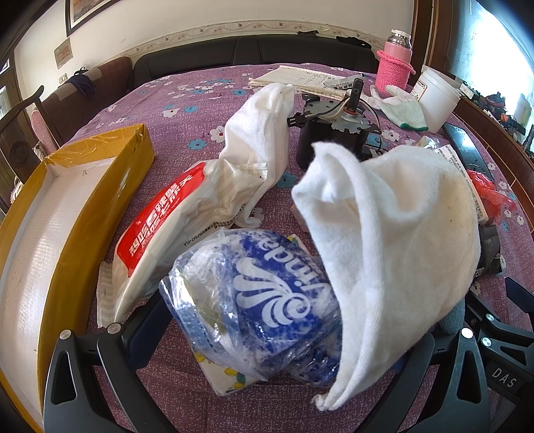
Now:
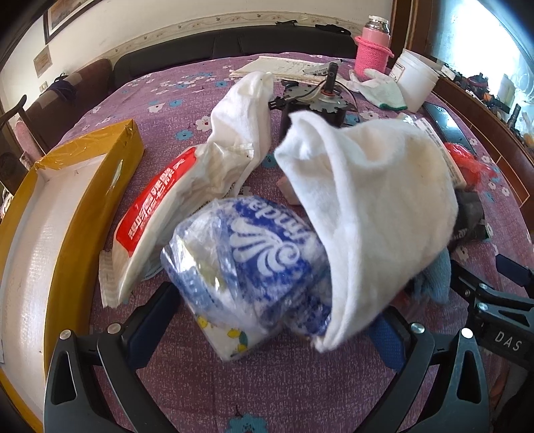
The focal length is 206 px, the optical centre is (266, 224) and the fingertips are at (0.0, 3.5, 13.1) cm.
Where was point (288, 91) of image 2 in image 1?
[308, 106]
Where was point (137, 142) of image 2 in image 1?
[147, 148]
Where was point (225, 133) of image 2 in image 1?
[238, 148]
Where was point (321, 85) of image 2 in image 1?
[344, 102]
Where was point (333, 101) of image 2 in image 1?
[355, 120]
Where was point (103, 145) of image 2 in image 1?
[113, 148]
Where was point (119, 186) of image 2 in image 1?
[126, 193]
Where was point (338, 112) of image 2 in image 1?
[361, 133]
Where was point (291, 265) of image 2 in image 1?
[299, 320]
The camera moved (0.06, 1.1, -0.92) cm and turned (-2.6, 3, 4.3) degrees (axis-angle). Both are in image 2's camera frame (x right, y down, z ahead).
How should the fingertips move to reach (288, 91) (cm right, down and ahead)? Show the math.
Same point in image 1: (308, 106)
Lens distortion: too large to triangulate
Estimated depth ≈ 15.2 cm
Right of the camera ≈ 1.9 cm
Down from the camera ≈ -11.6 cm
From the fingertips = (right, down, depth) − fingertips = (1.9, -11.6, 15.2) − (0.0, 3.5, 13.1) = (1.9, -15.1, 2.1) cm
Is that point where the fingertips would close? no
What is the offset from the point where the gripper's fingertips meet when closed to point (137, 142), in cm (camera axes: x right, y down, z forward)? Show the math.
Same point in image 1: (147, 148)
Lens distortion: too large to triangulate
Estimated depth ≈ 17.0 cm
Right of the camera ≈ -13.3 cm
Down from the camera ≈ -8.5 cm
From the fingertips = (right, down, depth) − fingertips = (-13.3, -8.5, 17.0) − (0.0, 3.5, 13.1) = (-13.3, -12.0, 3.9) cm
Is that point where the fingertips would close? no
